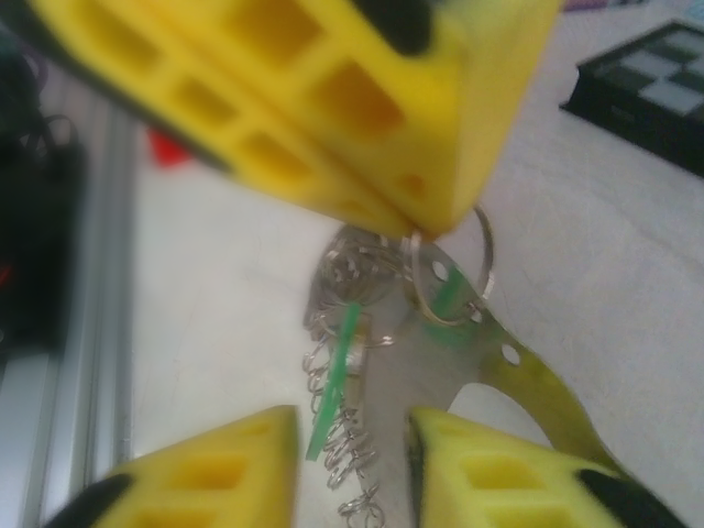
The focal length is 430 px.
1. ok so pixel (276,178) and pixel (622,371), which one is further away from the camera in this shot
Pixel (622,371) is deeper.
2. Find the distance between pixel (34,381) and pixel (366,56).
Looks like 27.3 cm.
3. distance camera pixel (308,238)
Looks like 30.3 cm.
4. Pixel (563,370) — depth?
The camera is 24.0 cm from pixel (563,370).
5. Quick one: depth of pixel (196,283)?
Roughly 27.7 cm from the viewpoint.
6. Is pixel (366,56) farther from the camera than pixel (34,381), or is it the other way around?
I think pixel (34,381).
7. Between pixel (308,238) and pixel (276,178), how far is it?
Roughly 24.0 cm.
